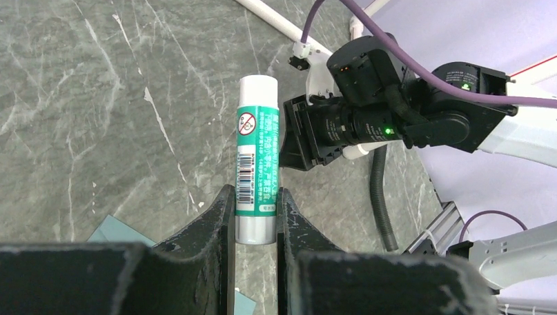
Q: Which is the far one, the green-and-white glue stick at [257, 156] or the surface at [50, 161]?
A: the surface at [50, 161]
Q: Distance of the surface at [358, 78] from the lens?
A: 301mm
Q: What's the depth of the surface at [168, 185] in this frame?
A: 382mm
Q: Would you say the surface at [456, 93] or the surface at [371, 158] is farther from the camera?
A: the surface at [371, 158]
